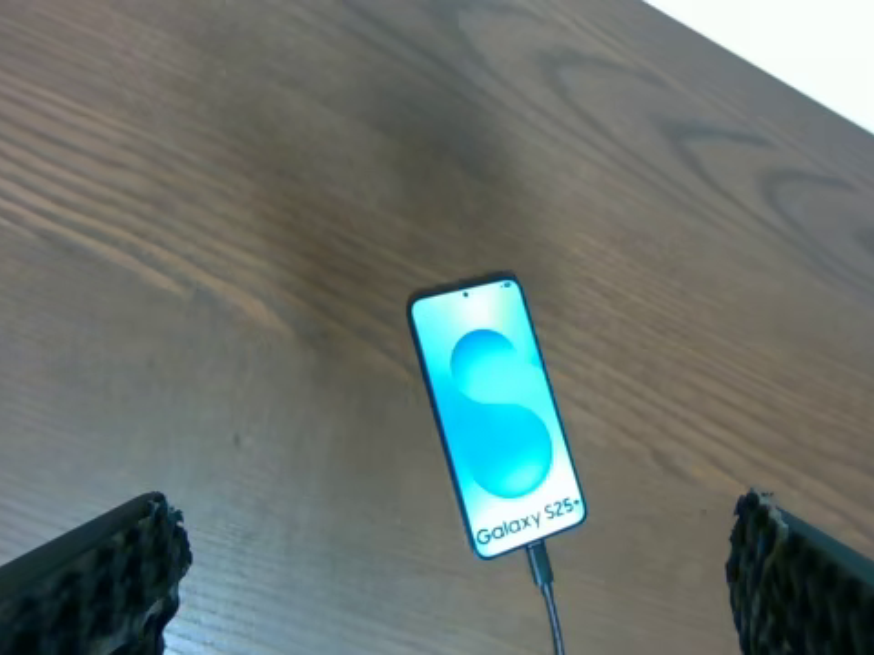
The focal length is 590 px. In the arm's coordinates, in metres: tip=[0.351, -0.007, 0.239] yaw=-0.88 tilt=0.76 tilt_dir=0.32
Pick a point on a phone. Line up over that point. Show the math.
Phone: pixel (481, 361)
Going straight down, the gripper lands at: (315, 491)
Gap right in the picture: about 0.093 m
Gap up in the picture: about 0.076 m
Picture right, in the arm's axes = (cos(yaw), sin(yaw)) = (cos(-0.88), sin(-0.88)) = (0.637, -0.771)
Picture up, in the arm's axes = (-sin(yaw), cos(yaw)) = (0.771, 0.637)
Move = gap right * picture right + gap up * picture up = 0.093 * (0.637, -0.771) + 0.076 * (0.771, 0.637) = (0.118, -0.023) m
Goal = tip + move = (0.351, -0.007) + (0.118, -0.023) = (0.469, -0.030) m
Length of the move = sqrt(0.118^2 + (-0.023)^2) = 0.120 m
Lined up before moving (within 0.02 m)? 0.120 >= 0.02, so no
